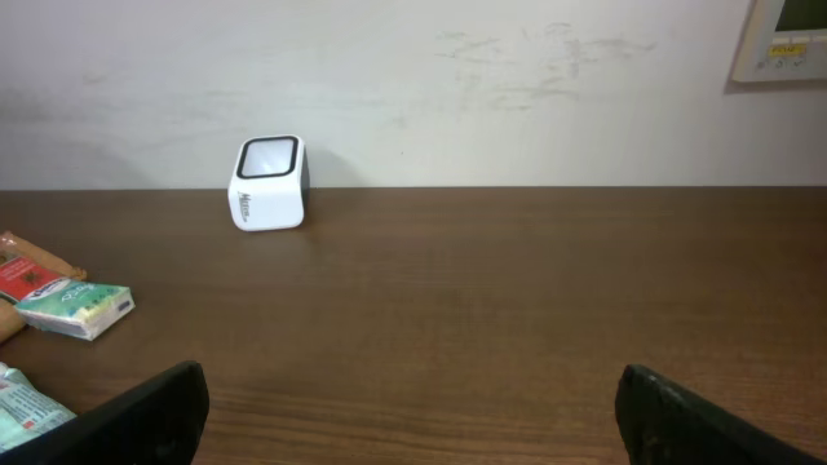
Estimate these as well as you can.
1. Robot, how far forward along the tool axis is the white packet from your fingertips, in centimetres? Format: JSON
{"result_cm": 12.3}
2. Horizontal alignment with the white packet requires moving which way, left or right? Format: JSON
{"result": "left"}
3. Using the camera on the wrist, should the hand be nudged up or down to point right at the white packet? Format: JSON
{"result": "down"}
